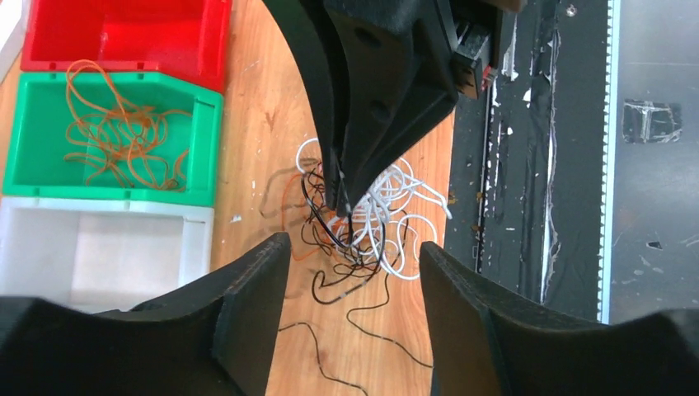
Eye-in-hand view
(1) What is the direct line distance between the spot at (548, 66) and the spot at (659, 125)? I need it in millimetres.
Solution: 129 mm.
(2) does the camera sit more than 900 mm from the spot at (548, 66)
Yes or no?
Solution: No.
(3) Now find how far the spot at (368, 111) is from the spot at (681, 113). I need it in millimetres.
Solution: 420 mm.
